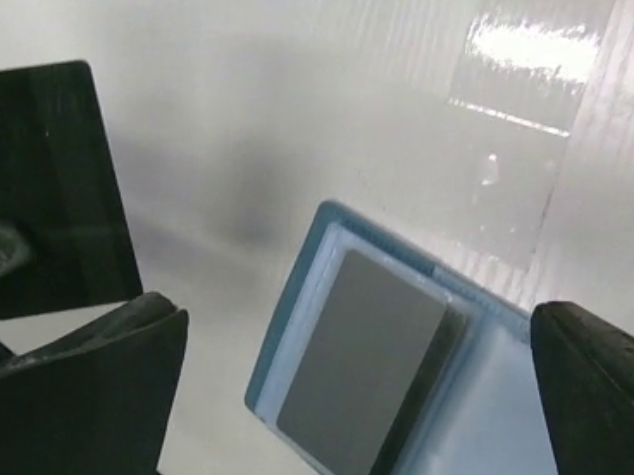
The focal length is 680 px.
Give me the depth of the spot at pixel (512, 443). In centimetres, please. It's roughly 22.3 cm from the lens.
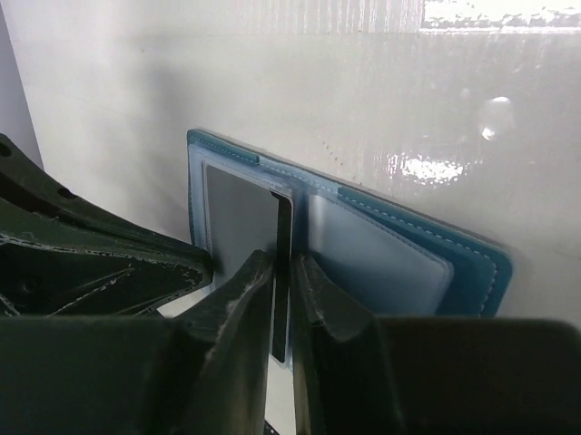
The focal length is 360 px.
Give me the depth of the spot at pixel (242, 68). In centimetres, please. It's roughly 14.8 cm from the lens.
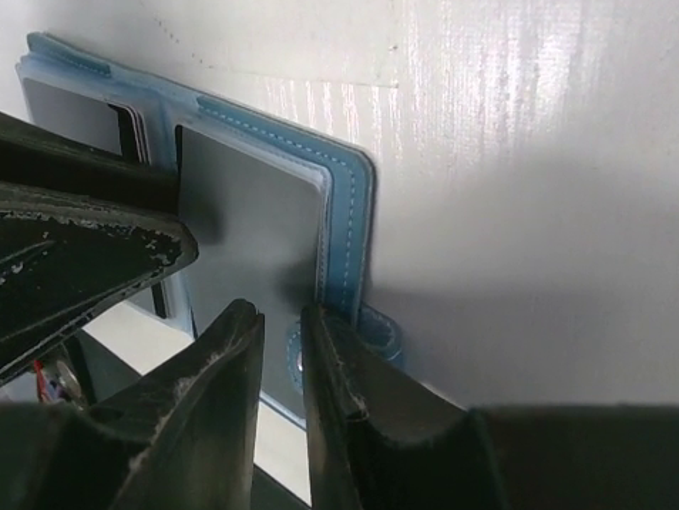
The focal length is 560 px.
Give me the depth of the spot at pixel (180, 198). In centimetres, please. It's roughly 16.6 cm from the lens.
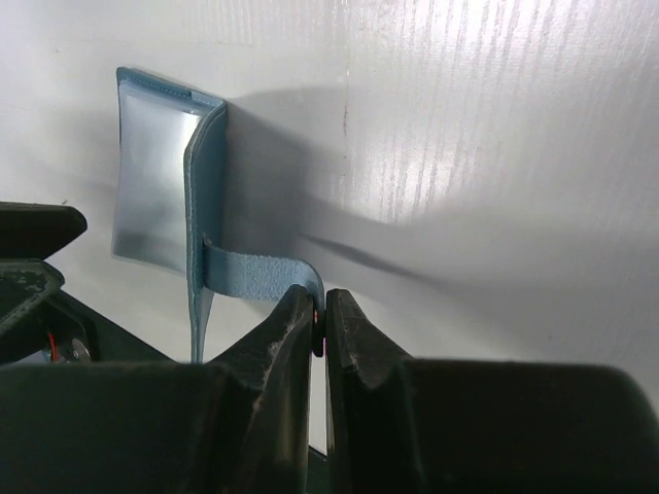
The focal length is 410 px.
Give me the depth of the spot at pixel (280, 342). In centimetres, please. It's roughly 8.7 cm from the lens.
